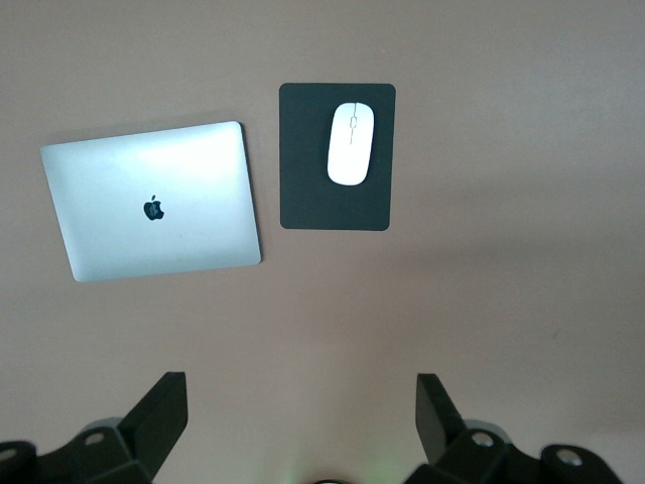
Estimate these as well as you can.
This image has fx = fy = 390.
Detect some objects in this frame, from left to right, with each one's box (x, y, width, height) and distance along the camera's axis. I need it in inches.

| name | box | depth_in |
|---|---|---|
| silver laptop | [41, 122, 220, 159] | 23.0 |
| black mouse pad | [279, 84, 116, 147] | 23.0 |
| white computer mouse | [328, 103, 46, 83] | 21.3 |

